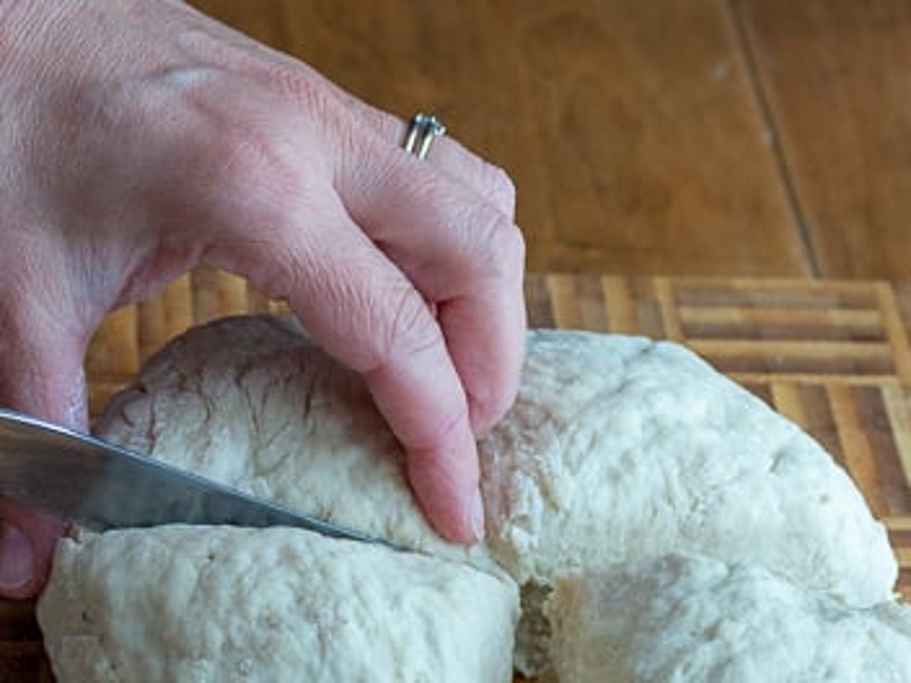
Give me the longest visible dimension of the white dough at [542, 464]. (Unit: inches) No need to be exact. Leave out the unit.
Answer:
7
how far apart the white dough at [542, 464] and the butter knife at [63, 466]
(Unit: inches) No need to be exact. Leave out the unit.
Answer:
4
